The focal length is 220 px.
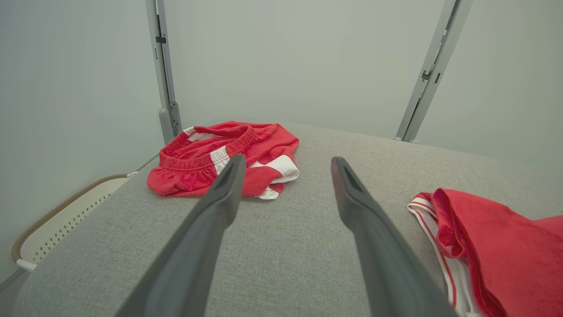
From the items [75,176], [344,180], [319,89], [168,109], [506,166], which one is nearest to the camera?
[344,180]

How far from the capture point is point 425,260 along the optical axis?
23.5cm

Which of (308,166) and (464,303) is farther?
(308,166)

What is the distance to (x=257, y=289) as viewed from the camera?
0.664 ft

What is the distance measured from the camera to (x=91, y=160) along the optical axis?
1.878 ft

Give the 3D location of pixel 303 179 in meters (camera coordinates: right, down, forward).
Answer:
(0.035, 0.042, 0.331)

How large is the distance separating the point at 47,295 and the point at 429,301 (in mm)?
307

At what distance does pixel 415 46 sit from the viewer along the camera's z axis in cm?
71.2

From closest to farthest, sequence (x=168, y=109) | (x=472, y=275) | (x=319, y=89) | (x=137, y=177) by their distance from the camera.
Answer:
(x=472, y=275)
(x=137, y=177)
(x=319, y=89)
(x=168, y=109)

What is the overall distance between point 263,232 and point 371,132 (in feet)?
2.486

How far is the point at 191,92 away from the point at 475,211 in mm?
972

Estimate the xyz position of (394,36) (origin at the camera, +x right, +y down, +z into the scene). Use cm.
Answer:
(38.0, -39.0, 70.9)

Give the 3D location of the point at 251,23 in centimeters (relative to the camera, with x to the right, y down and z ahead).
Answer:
(-10.5, -46.1, 76.1)

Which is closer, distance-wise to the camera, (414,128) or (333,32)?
(333,32)

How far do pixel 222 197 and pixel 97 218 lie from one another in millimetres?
283

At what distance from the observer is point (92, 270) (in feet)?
0.673

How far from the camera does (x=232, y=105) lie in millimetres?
923

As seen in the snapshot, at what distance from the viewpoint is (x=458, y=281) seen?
0.707ft

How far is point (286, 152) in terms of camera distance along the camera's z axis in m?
0.319

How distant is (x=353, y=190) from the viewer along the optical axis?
0.277 ft

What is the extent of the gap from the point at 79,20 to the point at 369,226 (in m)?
0.734

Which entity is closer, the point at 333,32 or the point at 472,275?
the point at 472,275

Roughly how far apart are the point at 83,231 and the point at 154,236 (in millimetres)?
91
